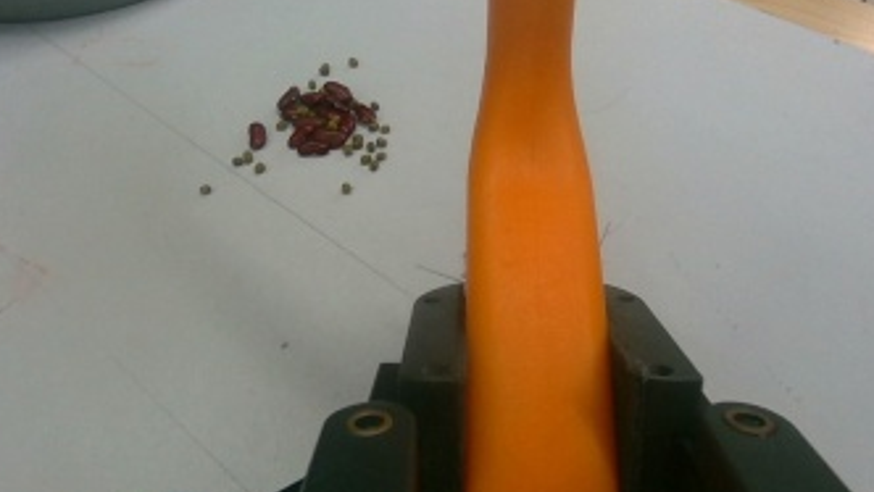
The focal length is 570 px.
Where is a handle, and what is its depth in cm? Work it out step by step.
Position in the image: (535, 311)
Opposite edges: (467, 299), (604, 299)
Size in pixels = 604 − 467 = 137 px
Physical size ≈ 2.2 cm
Distance = focal length × physical size ÷ size in pixels = 570 × 2.2 ÷ 137 = 9.2 cm
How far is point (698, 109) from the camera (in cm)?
30.1
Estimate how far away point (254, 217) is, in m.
0.252
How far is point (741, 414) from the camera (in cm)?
7.3
